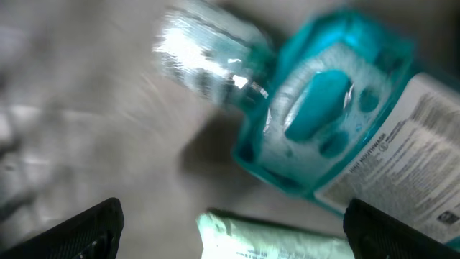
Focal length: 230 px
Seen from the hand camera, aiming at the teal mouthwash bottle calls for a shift up.
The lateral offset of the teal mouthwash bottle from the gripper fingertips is 1.6 inches right.
